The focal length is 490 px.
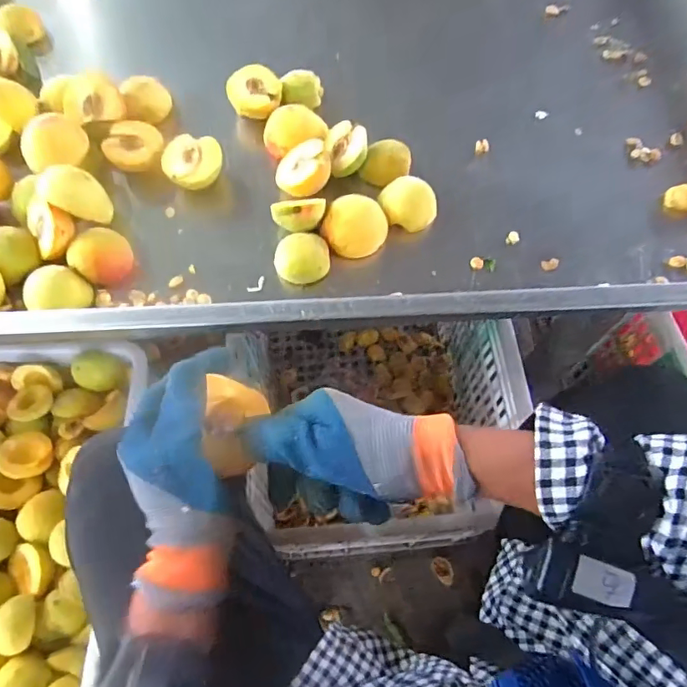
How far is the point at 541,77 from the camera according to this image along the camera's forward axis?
2.059 feet

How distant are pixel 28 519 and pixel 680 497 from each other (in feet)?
2.025

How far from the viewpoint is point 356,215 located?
500 mm

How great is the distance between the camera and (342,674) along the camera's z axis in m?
0.356

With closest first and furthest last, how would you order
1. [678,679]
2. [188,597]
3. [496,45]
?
[188,597]
[678,679]
[496,45]

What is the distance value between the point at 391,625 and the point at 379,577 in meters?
0.078

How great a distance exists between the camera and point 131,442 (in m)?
0.300

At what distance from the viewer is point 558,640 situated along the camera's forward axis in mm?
352

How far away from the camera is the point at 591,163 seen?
56.9 centimetres

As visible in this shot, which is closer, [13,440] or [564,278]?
[564,278]

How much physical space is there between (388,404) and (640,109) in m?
0.521

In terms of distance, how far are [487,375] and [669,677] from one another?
0.396 metres

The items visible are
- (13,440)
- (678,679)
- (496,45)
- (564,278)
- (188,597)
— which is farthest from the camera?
(496,45)

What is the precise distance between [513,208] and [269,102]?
0.284 meters

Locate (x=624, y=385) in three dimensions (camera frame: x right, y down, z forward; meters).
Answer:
(0.286, 0.048, 0.514)

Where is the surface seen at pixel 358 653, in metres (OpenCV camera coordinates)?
(0.012, 0.260, 0.377)

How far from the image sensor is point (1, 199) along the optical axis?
521 millimetres

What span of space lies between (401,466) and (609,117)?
0.522 metres

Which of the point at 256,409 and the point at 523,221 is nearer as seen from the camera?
the point at 256,409

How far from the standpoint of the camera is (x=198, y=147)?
0.532 m

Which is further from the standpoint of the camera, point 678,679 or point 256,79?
point 256,79

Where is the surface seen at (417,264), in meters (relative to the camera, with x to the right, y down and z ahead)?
(0.073, -0.074, 0.518)

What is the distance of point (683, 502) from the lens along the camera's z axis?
0.248m
